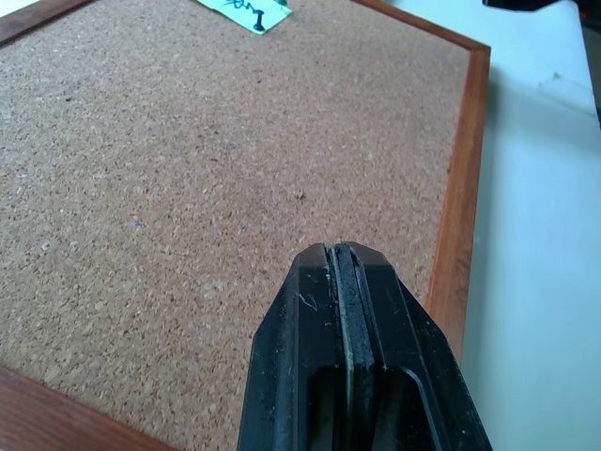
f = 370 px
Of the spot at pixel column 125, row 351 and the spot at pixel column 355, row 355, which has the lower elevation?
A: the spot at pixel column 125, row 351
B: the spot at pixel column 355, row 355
A

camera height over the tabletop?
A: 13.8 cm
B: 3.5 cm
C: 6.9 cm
A

